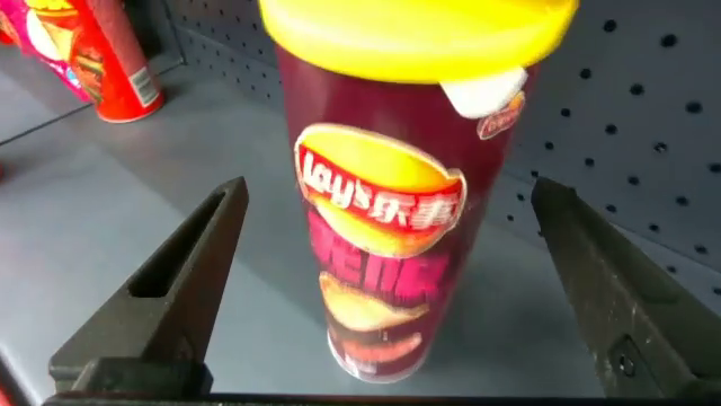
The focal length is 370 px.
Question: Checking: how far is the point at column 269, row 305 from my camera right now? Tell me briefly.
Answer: I'd estimate 255 millimetres.

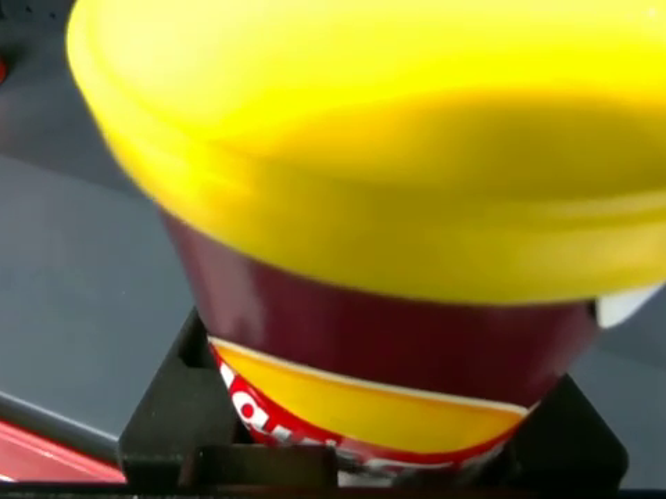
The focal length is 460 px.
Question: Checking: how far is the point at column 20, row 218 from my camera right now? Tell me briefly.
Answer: I'd estimate 271 millimetres.

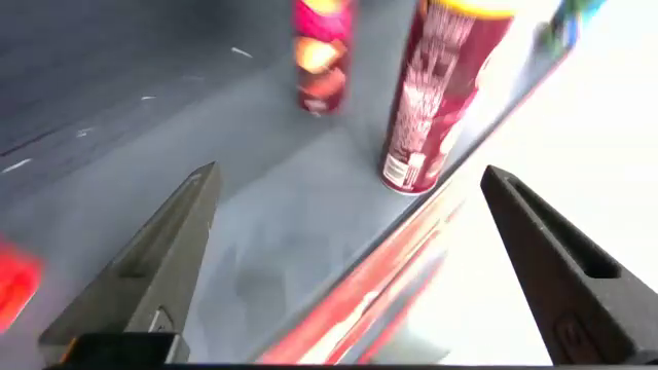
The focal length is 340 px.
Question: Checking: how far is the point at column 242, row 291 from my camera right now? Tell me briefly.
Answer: I'd estimate 289 millimetres.

